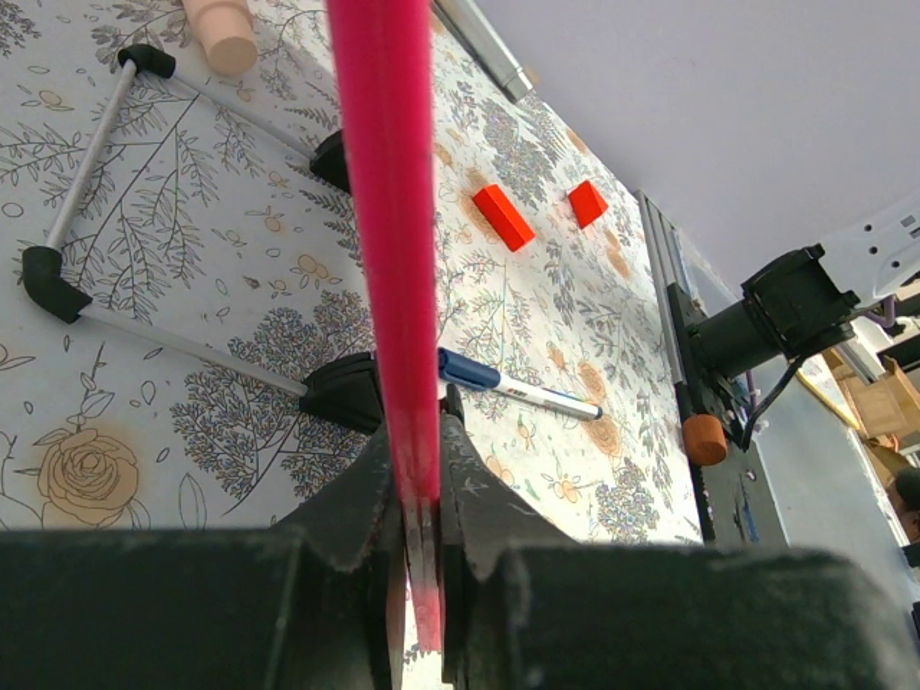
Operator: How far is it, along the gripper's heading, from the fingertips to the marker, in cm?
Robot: 11.1
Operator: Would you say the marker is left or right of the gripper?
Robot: right
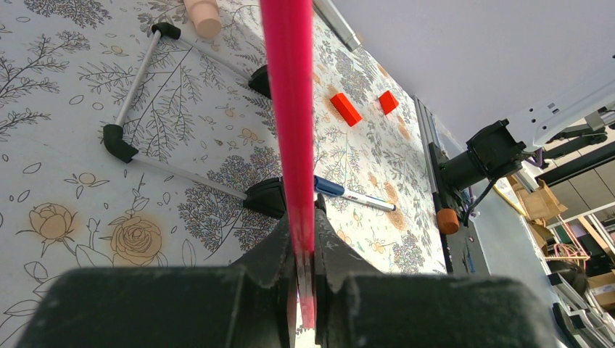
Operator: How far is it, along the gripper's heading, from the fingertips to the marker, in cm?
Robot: 11.1
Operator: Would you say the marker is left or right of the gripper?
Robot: right
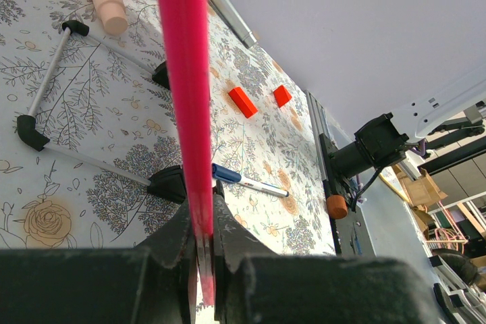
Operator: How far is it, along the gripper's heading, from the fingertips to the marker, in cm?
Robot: 11.2
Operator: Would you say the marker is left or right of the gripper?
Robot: right
